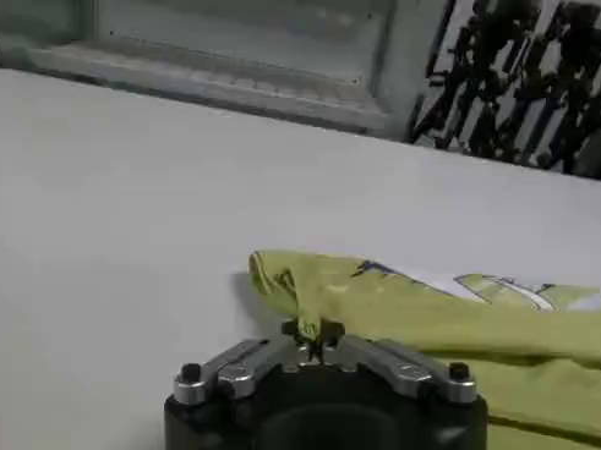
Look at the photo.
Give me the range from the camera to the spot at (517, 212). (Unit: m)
0.47m
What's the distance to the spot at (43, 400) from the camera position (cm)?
17cm
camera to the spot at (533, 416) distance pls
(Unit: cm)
20cm
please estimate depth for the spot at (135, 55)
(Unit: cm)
109cm
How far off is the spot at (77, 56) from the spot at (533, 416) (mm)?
1131mm
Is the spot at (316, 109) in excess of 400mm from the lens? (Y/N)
Y
